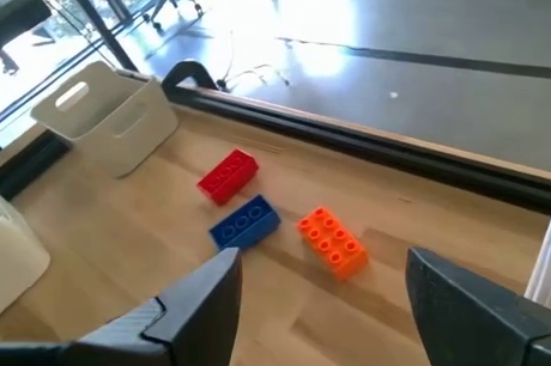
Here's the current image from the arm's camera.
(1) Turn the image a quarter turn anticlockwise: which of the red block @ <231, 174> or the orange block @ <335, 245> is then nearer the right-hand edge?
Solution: the orange block
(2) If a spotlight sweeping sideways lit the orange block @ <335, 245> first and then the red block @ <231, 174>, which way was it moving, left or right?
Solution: left
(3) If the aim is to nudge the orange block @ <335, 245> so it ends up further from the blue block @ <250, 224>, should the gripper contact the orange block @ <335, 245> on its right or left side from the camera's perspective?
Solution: left
